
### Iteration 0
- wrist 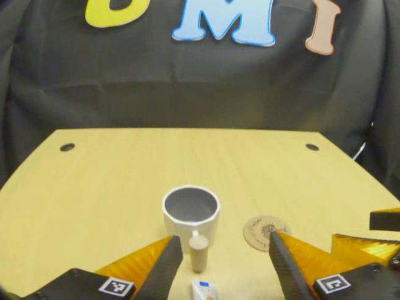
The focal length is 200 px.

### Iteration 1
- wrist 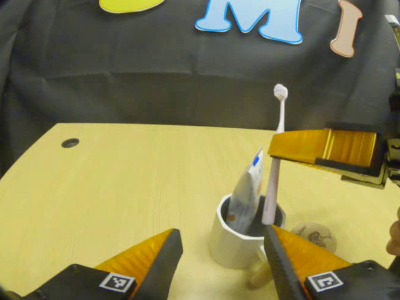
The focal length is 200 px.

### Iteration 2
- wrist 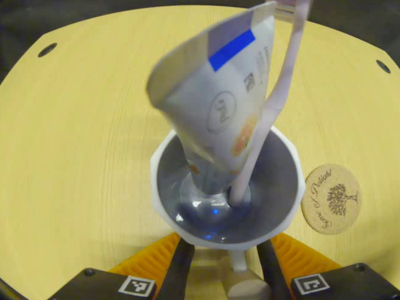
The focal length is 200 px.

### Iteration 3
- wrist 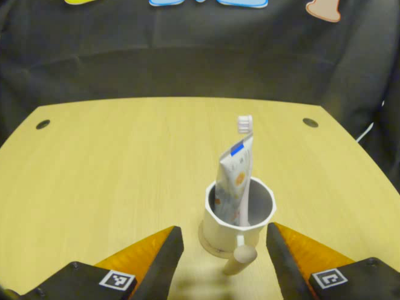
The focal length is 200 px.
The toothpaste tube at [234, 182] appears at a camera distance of 7.0 inches.
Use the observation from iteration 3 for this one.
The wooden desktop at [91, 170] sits 14.5 inches from the camera.
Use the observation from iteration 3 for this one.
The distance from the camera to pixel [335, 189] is 13.7 inches.
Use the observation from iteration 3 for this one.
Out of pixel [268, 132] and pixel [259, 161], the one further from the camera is pixel [268, 132].
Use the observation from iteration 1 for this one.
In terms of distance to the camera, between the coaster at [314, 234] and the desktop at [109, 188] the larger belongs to the desktop.
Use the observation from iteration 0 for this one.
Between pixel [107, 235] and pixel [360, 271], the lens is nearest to pixel [360, 271].
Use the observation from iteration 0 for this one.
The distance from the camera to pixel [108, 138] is 26.3 inches.
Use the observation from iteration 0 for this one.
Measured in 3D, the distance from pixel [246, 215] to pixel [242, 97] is 20.5 inches.
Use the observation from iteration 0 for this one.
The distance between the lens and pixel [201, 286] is 8.8 inches.
